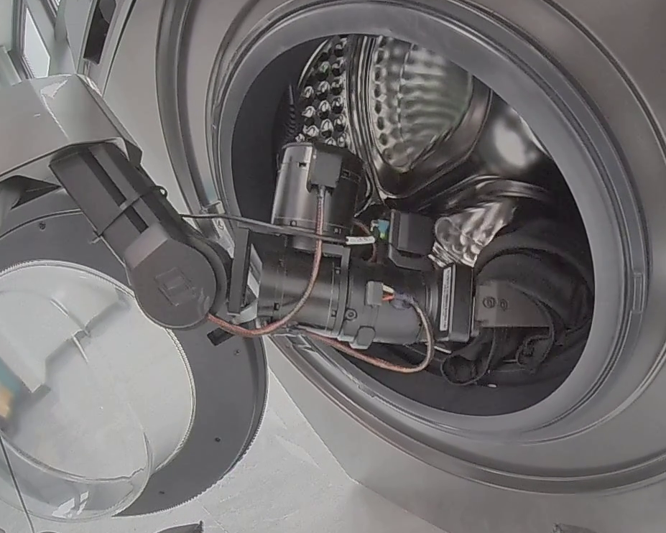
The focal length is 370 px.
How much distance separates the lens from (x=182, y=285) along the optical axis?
217mm

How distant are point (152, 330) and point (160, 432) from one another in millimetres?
121

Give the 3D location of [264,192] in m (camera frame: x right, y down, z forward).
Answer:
(-0.061, -0.067, 0.339)

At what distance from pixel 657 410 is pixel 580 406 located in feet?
0.149

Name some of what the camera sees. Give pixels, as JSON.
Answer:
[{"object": "open door", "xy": [75, 391]}]

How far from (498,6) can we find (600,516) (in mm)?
334

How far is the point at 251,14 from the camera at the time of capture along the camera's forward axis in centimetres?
19.7

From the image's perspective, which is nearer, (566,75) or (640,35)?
(640,35)

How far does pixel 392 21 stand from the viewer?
144 millimetres

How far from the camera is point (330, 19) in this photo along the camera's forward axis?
162mm

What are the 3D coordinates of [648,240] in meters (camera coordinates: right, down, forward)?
(0.122, -0.015, 0.118)

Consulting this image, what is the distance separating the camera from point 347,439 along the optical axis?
47.6cm

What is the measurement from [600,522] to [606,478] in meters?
0.068

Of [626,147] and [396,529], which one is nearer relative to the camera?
[626,147]

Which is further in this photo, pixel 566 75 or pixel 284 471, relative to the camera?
pixel 284 471

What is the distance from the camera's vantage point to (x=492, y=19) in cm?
12.1

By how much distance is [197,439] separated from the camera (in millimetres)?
410

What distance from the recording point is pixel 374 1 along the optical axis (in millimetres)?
145
